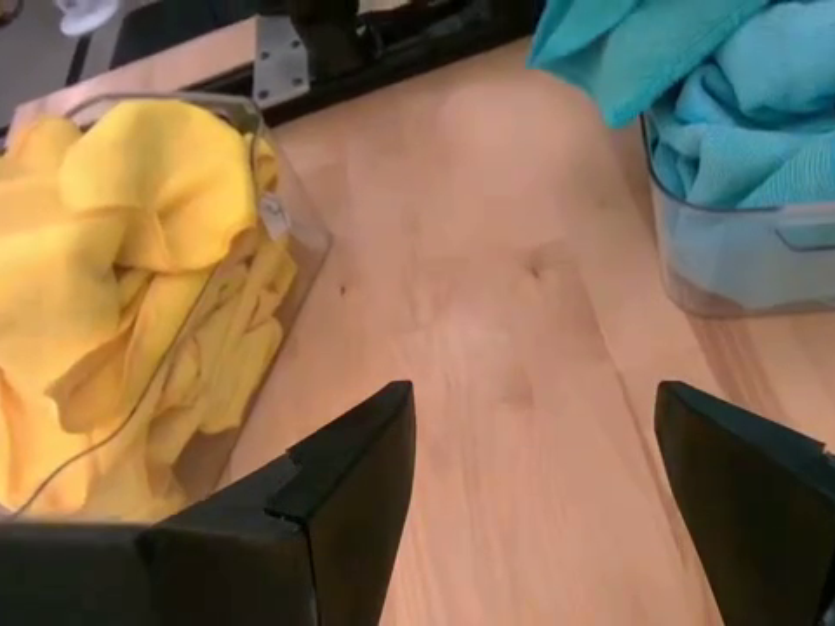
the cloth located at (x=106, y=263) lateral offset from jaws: Left by 7.4 in
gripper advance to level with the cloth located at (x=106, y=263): 6.2 in
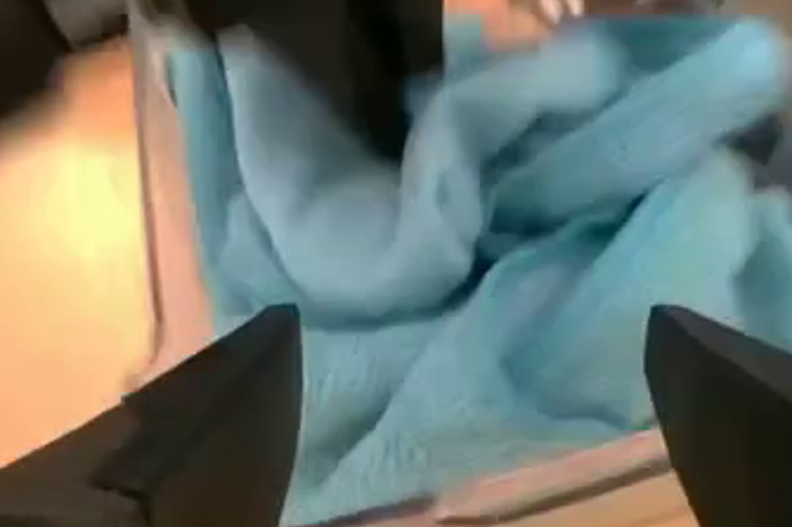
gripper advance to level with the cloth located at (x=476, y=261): 2.2 in
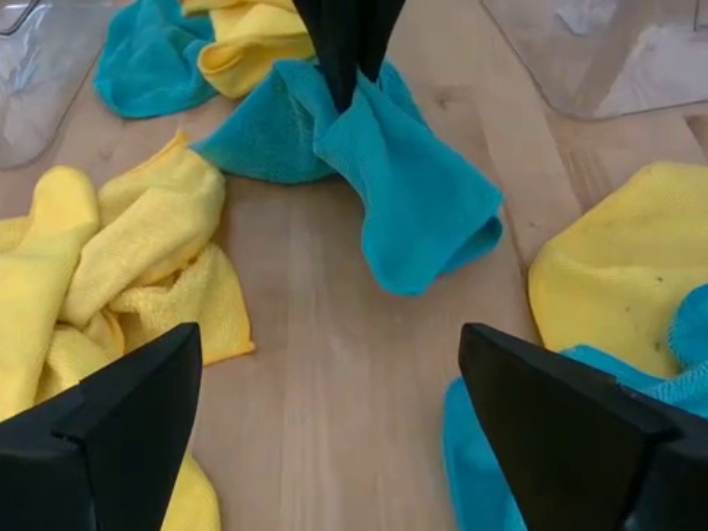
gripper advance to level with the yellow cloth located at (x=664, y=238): 7.0 in
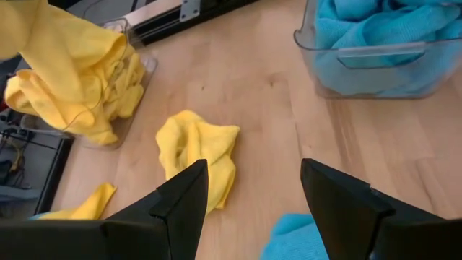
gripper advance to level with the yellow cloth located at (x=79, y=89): 11.5 in
